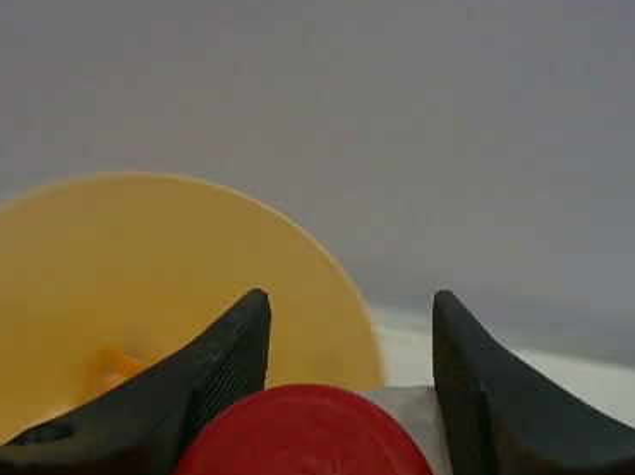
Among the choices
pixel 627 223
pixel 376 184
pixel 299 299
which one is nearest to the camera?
pixel 299 299

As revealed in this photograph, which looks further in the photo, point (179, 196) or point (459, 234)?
point (459, 234)

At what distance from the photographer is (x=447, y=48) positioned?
0.472 meters

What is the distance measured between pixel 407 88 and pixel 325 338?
0.226 m

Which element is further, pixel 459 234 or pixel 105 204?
pixel 459 234

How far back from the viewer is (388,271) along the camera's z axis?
69.4 cm

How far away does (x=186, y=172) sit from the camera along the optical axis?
56.7 centimetres

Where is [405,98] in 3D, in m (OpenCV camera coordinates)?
(0.068, -0.107, 0.509)

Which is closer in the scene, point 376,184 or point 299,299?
point 299,299

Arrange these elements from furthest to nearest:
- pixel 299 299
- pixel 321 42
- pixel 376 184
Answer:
pixel 376 184
pixel 321 42
pixel 299 299

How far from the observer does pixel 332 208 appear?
24.08 inches

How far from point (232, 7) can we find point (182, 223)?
0.485 feet

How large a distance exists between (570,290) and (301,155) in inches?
14.67

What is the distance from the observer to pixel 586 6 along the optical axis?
444 millimetres

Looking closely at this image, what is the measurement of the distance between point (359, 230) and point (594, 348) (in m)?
0.311

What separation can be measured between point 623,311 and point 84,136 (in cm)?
60.8

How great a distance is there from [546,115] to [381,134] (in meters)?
0.134

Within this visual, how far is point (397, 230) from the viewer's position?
642 mm

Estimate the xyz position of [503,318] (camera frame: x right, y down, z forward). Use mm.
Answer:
(203, 88, 715)

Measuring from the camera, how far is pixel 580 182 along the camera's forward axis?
1.945 feet

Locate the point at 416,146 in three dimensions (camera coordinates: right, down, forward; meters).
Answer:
(0.082, -0.075, 0.550)

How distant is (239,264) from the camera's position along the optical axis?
411 millimetres

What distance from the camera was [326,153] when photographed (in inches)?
21.84
